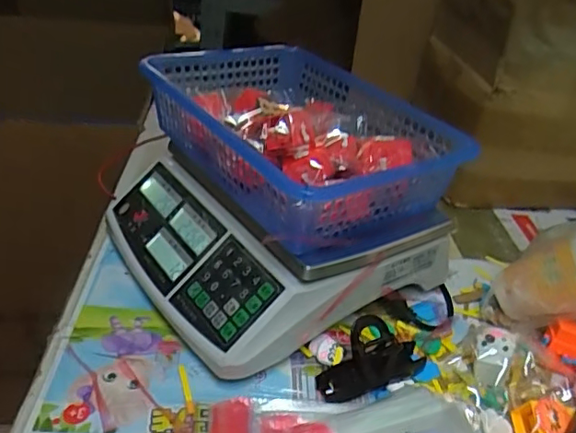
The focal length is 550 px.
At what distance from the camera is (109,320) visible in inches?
20.44

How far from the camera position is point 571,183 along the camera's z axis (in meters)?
0.767

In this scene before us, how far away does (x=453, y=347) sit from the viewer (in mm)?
540

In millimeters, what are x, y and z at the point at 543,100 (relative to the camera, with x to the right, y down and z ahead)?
(317, -143, 680)

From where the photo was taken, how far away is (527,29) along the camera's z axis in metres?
0.626

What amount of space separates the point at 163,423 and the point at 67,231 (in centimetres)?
66.0

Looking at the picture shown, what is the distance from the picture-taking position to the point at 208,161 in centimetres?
53.7

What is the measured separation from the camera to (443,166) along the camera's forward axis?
19.07 inches

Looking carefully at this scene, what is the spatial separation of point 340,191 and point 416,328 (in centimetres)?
21.6

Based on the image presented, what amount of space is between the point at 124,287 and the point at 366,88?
1.086ft

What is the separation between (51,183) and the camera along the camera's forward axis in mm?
921

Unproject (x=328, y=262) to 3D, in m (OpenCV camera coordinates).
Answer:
(0.035, 0.039, 0.471)

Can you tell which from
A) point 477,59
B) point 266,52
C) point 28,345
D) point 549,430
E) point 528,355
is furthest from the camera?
point 28,345

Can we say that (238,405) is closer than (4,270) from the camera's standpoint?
Yes

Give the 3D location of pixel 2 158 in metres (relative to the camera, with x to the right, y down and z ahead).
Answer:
(-0.467, -0.094, 0.894)

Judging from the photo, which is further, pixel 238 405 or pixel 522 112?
pixel 522 112

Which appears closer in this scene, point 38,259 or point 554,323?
point 554,323

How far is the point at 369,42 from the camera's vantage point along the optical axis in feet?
3.766

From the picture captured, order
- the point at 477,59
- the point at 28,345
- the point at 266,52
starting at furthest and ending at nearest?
the point at 28,345 → the point at 477,59 → the point at 266,52

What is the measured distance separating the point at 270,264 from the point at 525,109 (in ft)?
1.359

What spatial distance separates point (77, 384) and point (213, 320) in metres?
0.124

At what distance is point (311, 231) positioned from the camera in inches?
17.41

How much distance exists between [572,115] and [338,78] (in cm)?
31.8
